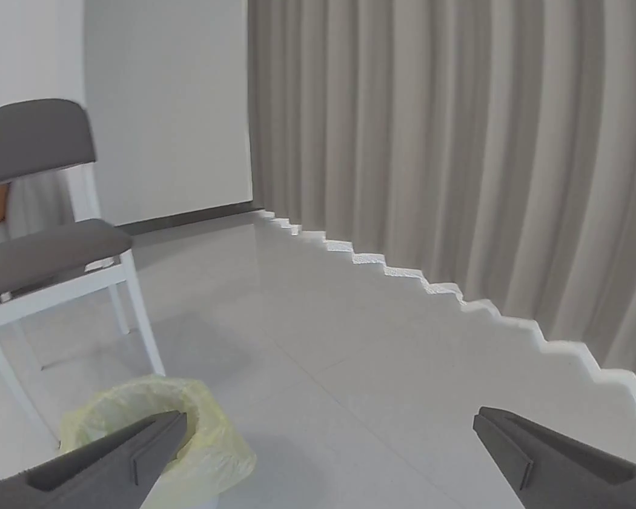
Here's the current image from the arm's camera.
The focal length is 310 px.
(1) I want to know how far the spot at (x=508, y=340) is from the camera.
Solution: roughly 979 millimetres
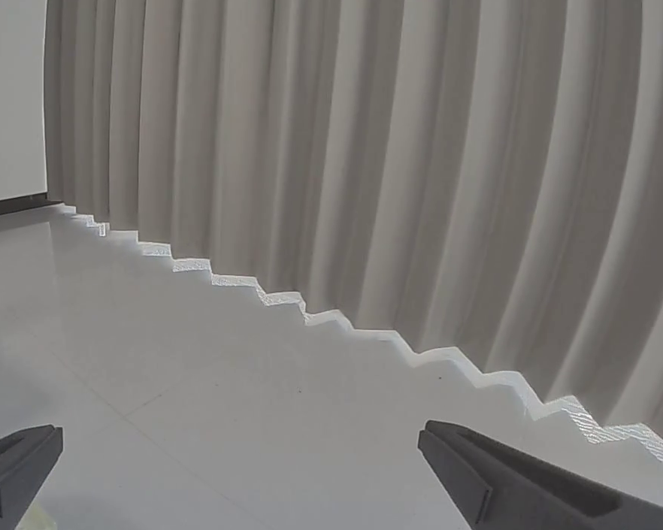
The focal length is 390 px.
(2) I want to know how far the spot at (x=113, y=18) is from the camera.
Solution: roughly 1404 millimetres
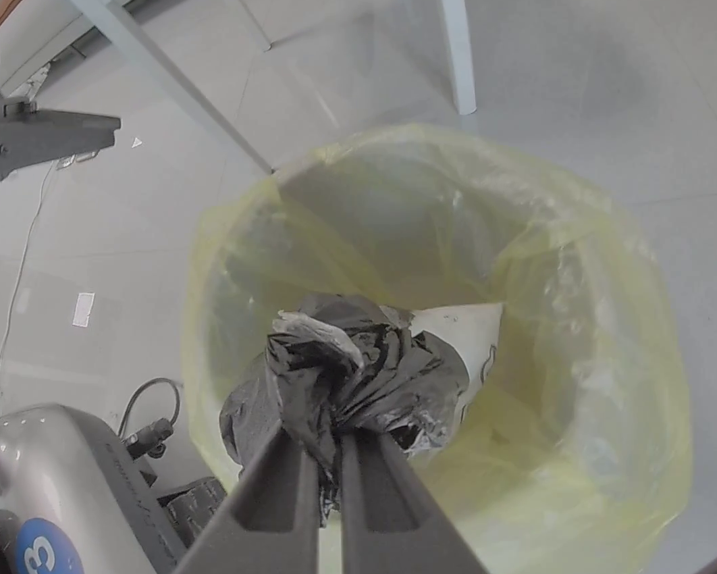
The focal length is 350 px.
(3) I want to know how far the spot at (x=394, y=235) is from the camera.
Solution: roughly 263 millimetres
